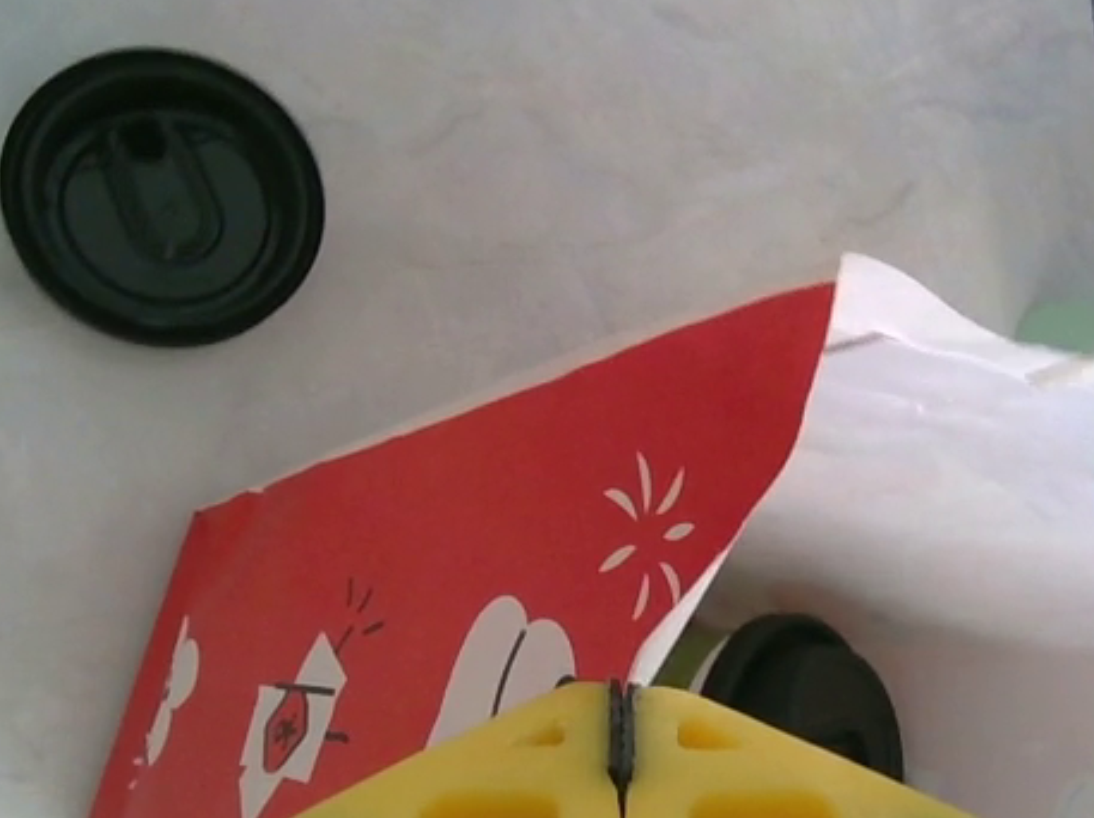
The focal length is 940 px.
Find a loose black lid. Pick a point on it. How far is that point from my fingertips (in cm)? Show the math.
Where the fingertips would meet: at (626, 741), depth ~ 9.3 cm
Loose black lid: at (159, 192), depth ~ 29.6 cm
Ahead = object depth - fingertip depth = 29.6 - 9.3 = 20.3 cm
Right of the fingertips ~ -14.6 cm
Down from the fingertips ~ -9.6 cm
Distance = sqrt(ahead**2 + right**2 + down**2) = sqrt(20.3**2 + (-14.6)**2 + (-9.6)**2) = 26.8 cm
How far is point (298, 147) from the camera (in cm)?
30.1
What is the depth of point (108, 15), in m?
0.312
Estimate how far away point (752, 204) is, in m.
0.473
